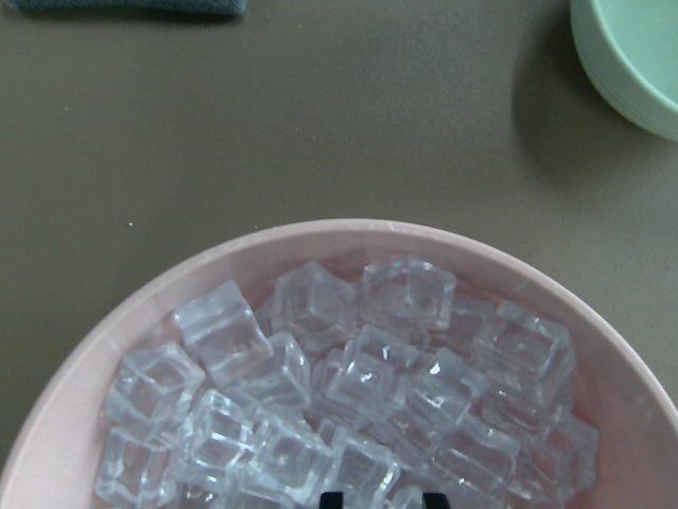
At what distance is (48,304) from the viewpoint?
9.39 inches

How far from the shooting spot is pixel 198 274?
0.152m

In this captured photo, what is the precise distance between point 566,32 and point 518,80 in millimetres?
36

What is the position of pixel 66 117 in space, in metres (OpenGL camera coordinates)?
(-0.139, 0.069, -0.248)

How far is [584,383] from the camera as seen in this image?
165 mm

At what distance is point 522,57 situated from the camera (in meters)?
0.247

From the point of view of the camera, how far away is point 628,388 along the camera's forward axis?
154 mm

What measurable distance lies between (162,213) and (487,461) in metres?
0.182

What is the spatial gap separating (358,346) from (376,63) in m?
0.149

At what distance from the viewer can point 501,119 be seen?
0.244 metres

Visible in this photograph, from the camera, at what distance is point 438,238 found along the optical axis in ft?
0.498

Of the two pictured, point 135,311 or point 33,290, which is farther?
point 33,290

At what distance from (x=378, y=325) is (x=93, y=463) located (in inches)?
4.29

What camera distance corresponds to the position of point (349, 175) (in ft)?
0.795

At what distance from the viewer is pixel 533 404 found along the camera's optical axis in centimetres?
16.8

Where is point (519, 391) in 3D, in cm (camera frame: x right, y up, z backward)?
(6.1, -4.8, -16.8)

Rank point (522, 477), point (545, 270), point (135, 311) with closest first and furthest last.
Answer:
point (135, 311) < point (522, 477) < point (545, 270)

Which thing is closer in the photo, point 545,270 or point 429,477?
point 429,477

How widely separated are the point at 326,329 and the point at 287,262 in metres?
0.028

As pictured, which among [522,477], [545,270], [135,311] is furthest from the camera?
[545,270]

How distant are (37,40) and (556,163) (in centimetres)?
27.1

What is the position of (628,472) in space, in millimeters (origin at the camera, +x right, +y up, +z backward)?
(94, -72, -159)

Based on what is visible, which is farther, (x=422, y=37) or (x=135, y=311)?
(x=422, y=37)
